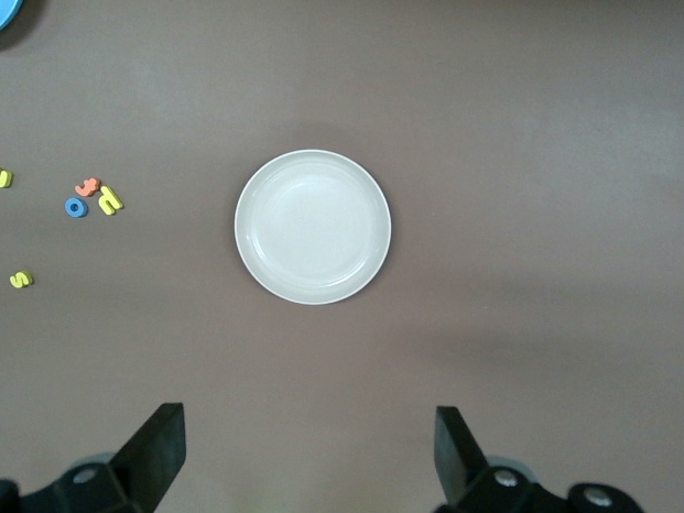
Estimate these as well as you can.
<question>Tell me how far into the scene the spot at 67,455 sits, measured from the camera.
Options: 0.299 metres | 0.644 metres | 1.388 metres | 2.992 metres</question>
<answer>0.644 metres</answer>
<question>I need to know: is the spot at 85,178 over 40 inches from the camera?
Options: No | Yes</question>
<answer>No</answer>
